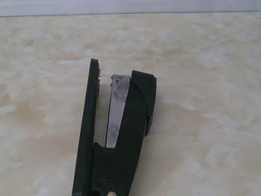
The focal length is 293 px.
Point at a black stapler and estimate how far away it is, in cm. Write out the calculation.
Pixel: (118, 142)
Edges: (79, 142), (140, 150)
Span in the image = √((140 - 79)² + (150 - 142)²) = 62 px
Actual span ≈ 4.3 cm
Depth = focal length · actual span / span in the image = 293 · 4.3 / 62 = 20.3 cm
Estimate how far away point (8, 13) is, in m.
0.434
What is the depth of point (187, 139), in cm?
25.0
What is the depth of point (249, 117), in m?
0.268
